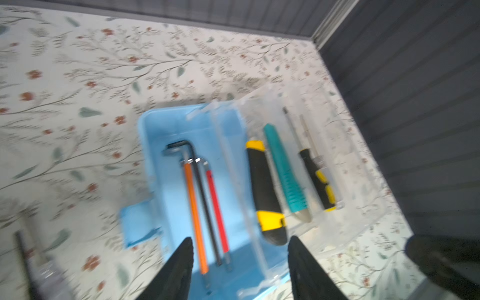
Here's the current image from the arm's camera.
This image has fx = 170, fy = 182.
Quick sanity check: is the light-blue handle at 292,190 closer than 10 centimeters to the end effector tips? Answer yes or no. no
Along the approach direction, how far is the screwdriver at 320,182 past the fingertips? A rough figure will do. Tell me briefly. Approximately 12 centimeters.
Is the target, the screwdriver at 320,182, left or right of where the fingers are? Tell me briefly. Easy: right.
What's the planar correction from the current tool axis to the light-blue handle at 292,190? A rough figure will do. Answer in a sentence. The gripper should go 8 centimeters to the right and 8 centimeters down.
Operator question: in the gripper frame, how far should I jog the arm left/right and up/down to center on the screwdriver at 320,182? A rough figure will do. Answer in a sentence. The sideways and vertical offset from the gripper's axis to the screwdriver at 320,182 is 11 centimeters to the right and 5 centimeters down.
